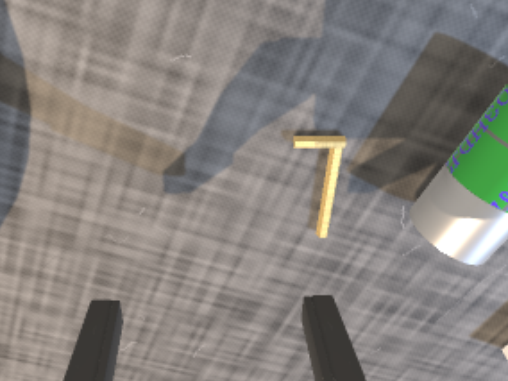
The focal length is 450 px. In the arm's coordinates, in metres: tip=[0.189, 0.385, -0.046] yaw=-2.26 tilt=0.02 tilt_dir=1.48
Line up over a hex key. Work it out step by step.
Hex key: at (331, 174)
Spot straight below the gripper: (212, 216)
Gap right in the image ≈ 0.039 m
Gap up in the image ≈ 0.020 m
Image right, in the arm's axes = (cos(yaw), sin(yaw)) = (cos(-2.26), sin(-2.26)) = (-0.636, -0.772)
Image up, in the arm's axes = (-sin(yaw), cos(yaw)) = (0.772, -0.636)
Move = gap right · image right + gap up · image up = 0.039 · (-0.636, -0.772) + 0.020 · (0.772, -0.636) = (-0.009, -0.043) m
Goal = tip + move = (0.189, 0.385) + (-0.009, -0.043) = (0.180, 0.342) m
Distance to move = √((-0.009)² + (-0.043)²) = 0.044 m
Lined up to begin with (within 0.02 m)? 0.044 ≥ 0.02, so no
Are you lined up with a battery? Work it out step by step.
Battery: at (501, 174)
Spot straight below the gripper: (212, 216)
Gap right in the image ≈ 0.079 m
Gap up in the image ≈ 0.034 m
Image right, in the arm's axes = (cos(yaw), sin(yaw)) = (cos(-2.26), sin(-2.26)) = (-0.636, -0.772)
Image up, in the arm's axes = (-sin(yaw), cos(yaw)) = (0.772, -0.636)
Move = gap right · image right + gap up · image up = 0.079 · (-0.636, -0.772) + 0.034 · (0.772, -0.636) = (-0.024, -0.083) m
Goal = tip + move = (0.189, 0.385) + (-0.024, -0.083) = (0.165, 0.302) m
Distance to move = √((-0.024)² + (-0.083)²) = 0.086 m
Lined up (within 0.02 m)? 0.086 ≥ 0.02, so no
